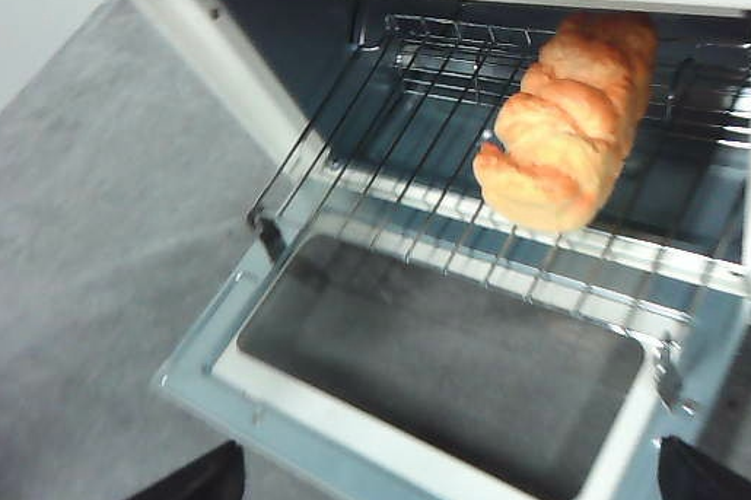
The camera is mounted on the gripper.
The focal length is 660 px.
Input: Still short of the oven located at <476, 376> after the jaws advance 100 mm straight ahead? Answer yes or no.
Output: Yes
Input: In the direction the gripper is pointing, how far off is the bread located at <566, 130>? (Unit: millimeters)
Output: It's 177 mm.
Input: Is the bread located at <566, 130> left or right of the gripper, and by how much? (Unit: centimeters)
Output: 4.8 cm right.
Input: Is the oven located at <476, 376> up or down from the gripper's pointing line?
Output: It's down in the gripper's frame.
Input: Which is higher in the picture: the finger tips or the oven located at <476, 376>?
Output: In the picture, the oven located at <476, 376> appears higher than the finger tips.
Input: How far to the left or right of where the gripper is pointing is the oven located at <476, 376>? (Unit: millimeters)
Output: 14 mm right.
